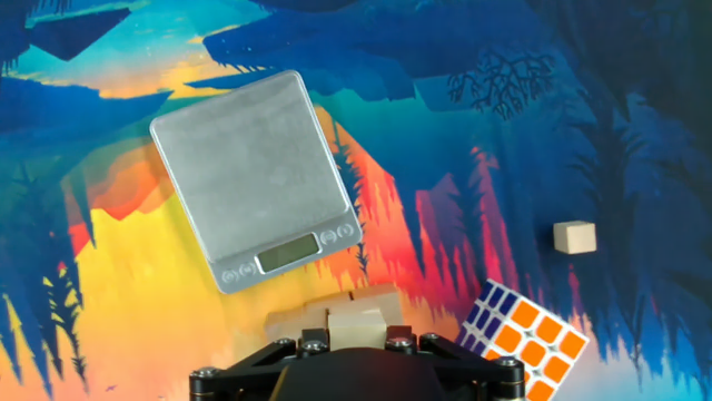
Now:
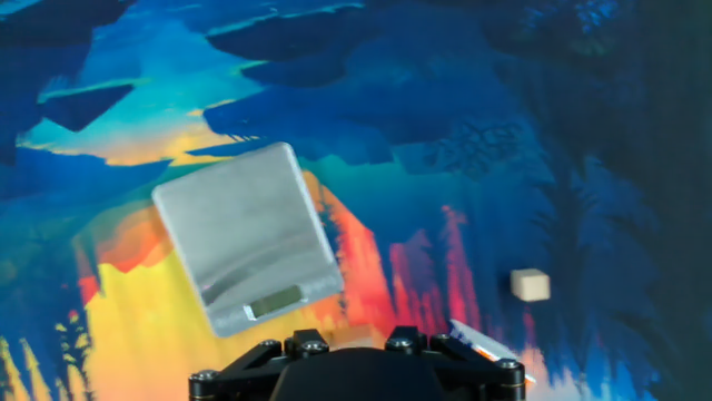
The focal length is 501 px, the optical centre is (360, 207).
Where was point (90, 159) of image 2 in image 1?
[82, 91]
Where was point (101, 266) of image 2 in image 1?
[93, 212]
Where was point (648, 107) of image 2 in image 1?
[697, 38]
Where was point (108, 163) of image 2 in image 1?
[101, 95]
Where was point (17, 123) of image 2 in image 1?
[4, 51]
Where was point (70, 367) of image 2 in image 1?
[58, 328]
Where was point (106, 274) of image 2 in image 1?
[98, 221]
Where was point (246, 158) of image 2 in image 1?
[251, 88]
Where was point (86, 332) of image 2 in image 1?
[76, 288]
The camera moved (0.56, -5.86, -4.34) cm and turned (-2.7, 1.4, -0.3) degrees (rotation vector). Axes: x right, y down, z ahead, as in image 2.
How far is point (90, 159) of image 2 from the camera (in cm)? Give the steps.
In image 1: (82, 91)
Lens distortion: small
Corrected for the turn = (82, 91) rotated by (2.7, -1.4, 0.3) degrees = (63, 62)
Disparity in y = 62 − 159 = -97 px
Pixels from centre = 62 − 207 = -145 px
Depth = (focal length × move down − pixels from centre × move ahead) ÷ disparity = (501 × (-5.86) − (-145) × (-4.34)) ÷ (-97) = (-2935.86 − 629.3) ÷ (-97) = -3565.16 ÷ (-97) = 36.8 cm
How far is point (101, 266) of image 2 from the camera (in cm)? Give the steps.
In image 1: (93, 212)
Lens distortion: small
Corrected for the turn = (93, 212) rotated by (2.7, -1.4, 0.3) degrees = (77, 187)
Disparity in y = 187 − 266 = -79 px
Pixels from centre = 187 − 207 = -20 px
Depth = (focal length × move down − pixels from centre × move ahead) ÷ disparity = (501 × (-5.86) − (-20) × (-4.34)) ÷ (-79) = (-2935.86 − 86.8) ÷ (-79) = -3022.66 ÷ (-79) = 38.3 cm
